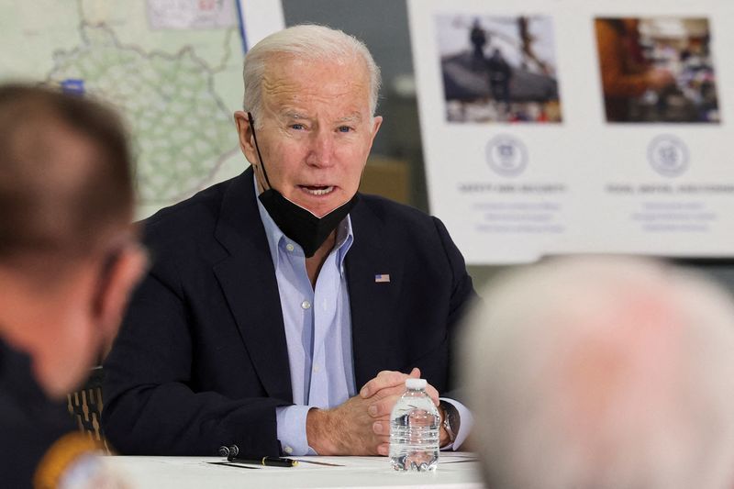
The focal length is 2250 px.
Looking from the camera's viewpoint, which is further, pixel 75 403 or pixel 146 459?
pixel 75 403

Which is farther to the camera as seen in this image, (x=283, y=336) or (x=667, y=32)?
(x=667, y=32)

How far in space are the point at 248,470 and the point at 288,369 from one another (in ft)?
3.80

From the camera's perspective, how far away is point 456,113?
9.19 meters

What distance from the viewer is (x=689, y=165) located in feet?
31.7

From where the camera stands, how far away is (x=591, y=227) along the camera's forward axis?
9398 millimetres

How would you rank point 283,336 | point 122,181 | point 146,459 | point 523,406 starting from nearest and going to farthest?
1. point 523,406
2. point 122,181
3. point 146,459
4. point 283,336

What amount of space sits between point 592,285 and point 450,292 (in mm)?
4307

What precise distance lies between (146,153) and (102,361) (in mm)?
3457

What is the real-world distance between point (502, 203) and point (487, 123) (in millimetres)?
337

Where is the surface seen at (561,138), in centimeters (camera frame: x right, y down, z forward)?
(81, -44, 940)

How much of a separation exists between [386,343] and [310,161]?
46 centimetres

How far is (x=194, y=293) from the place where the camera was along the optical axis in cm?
499

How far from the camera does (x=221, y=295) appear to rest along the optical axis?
5.05 metres

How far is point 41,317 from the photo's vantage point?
1354 millimetres

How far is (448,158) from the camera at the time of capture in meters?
9.15

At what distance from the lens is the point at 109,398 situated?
187 inches

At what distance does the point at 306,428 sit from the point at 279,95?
44.8 inches

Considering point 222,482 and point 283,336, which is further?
point 283,336

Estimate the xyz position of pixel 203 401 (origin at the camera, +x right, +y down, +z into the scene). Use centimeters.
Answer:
(-34, 32, 461)

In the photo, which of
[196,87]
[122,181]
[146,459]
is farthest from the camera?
[196,87]

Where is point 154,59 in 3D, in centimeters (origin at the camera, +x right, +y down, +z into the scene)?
(-81, -71, 860)

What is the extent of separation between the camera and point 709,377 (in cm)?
107
